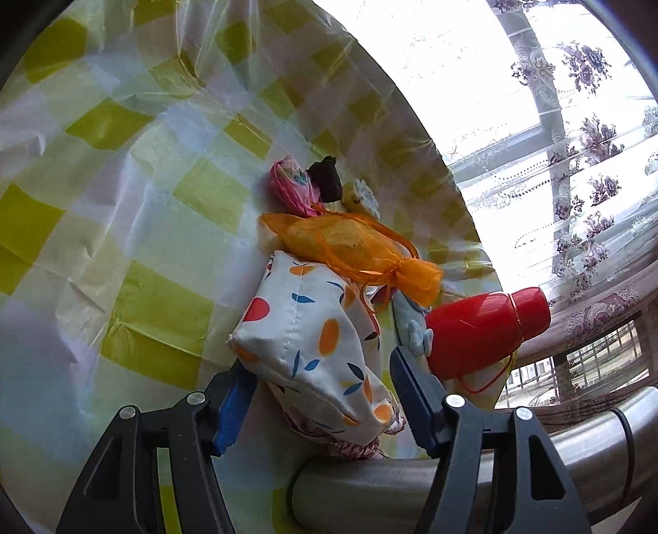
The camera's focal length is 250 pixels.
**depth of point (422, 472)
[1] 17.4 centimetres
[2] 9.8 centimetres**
2

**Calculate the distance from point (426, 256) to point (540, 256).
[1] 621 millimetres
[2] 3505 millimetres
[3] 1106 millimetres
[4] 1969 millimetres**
1

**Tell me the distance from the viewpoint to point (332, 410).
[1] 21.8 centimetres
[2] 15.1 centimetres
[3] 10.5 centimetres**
3

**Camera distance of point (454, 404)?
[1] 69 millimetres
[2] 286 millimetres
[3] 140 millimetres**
1

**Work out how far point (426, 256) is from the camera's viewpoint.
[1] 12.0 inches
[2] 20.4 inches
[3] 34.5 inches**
2

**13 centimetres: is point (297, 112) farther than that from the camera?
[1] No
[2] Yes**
2

